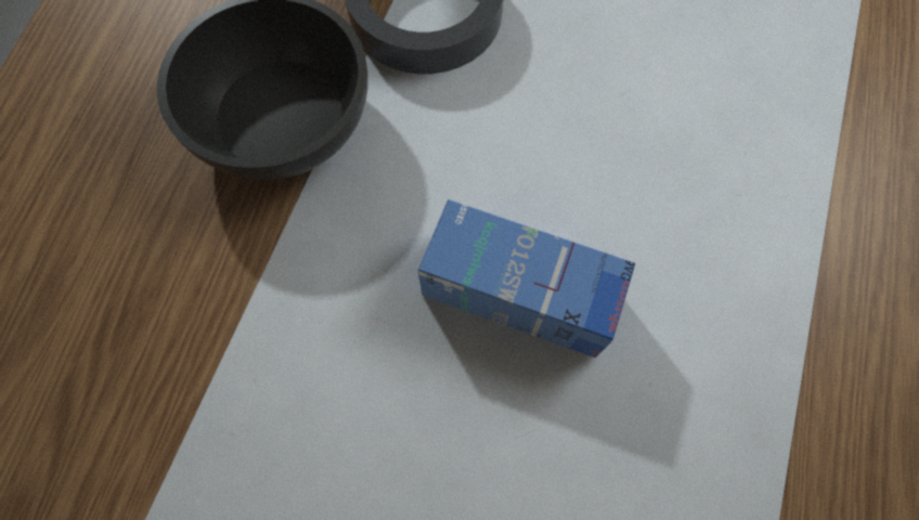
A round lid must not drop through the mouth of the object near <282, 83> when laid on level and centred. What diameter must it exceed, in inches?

4.2 in

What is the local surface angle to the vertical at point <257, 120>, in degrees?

90 deg

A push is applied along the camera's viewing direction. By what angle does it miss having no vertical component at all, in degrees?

70 deg

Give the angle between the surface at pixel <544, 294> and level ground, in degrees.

0 deg

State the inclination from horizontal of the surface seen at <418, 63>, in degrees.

90 deg

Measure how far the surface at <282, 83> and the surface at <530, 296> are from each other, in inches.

8.3 in

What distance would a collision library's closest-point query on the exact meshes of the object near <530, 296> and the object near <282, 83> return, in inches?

2.8 in

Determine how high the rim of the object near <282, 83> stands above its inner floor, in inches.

1.5 in

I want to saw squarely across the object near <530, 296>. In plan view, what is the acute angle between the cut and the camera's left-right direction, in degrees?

70 deg

